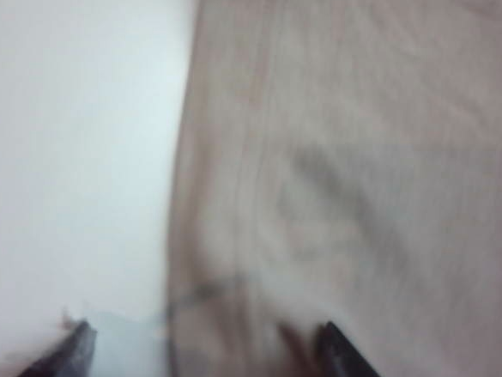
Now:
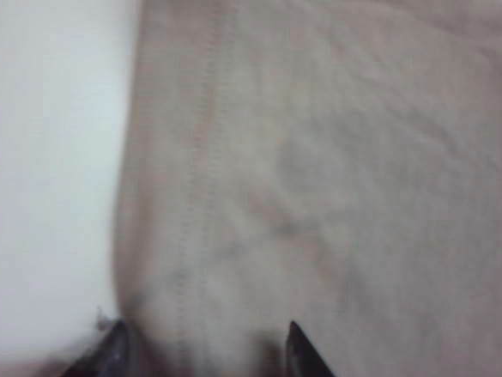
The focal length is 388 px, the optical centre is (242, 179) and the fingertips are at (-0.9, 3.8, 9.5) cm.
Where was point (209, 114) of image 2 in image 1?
[263, 73]
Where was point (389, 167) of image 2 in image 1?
[425, 137]
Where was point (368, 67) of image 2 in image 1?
[406, 40]
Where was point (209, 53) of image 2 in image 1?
[264, 16]
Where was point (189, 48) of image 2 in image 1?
[246, 11]
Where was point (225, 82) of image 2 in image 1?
[277, 43]
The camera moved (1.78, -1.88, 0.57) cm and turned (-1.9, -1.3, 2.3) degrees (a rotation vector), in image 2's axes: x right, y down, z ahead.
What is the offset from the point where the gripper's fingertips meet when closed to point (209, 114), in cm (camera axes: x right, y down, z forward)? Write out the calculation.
Same point in image 1: (263, 73)
Lens distortion: small
Without the rotation = (263, 73) rotated by (1.9, 1.3, -2.3) degrees = (268, 58)
Disparity in x = 268 − 209 = 59 px
Pixels from centre = 268 − 242 = 26 px
Depth = (focal length × move right − pixels from centre × move ahead) ÷ disparity = (388 × 1.78 − 26 × 0.57) ÷ 59 = (690.64 − 14.82) ÷ 59 = 675.82 ÷ 59 = 11.5 cm
Right of the camera = (x − centre x) × depth ÷ focal length = (209 − 242) × 11.5 ÷ 388 = -1.0 cm
Down from the camera = (y − centre y) × depth ÷ focal length = (114 − 179) × 11.5 ÷ 388 = -1.9 cm
Offset = (right, down, depth) − fingertips = (-1.0, -1.9, 11.5) − (-0.9, 3.8, 9.5) = (-0.1, -5.7, 2.0) cm
Between the fingers? no
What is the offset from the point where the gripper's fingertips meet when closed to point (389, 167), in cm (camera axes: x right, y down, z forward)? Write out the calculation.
Same point in image 1: (425, 137)
Lens distortion: small
Without the rotation = (425, 137) rotated by (1.9, 1.3, -2.3) degrees = (435, 116)
Disparity in y = 116 − 167 = -51 px
Pixels from centre = 116 − 179 = -63 px
Depth = (focal length × move down − pixels from centre × move ahead) ÷ disparity = (388 × (-1.88) − (-63) × 0.57) ÷ (-51) = (-729.44 − (-35.91)) ÷ (-51) = -693.53 ÷ (-51) = 13.6 cm
Right of the camera = (x − centre x) × depth ÷ focal length = (389 − 242) × 13.6 ÷ 388 = 5.2 cm
Down from the camera = (y − centre y) × depth ÷ focal length = (167 − 179) × 13.6 ÷ 388 = -0.4 cm
Offset = (right, down, depth) − fingertips = (5.2, -0.4, 13.6) − (-0.9, 3.8, 9.5) = (6.1, -4.2, 4.1) cm
Between the fingers? no
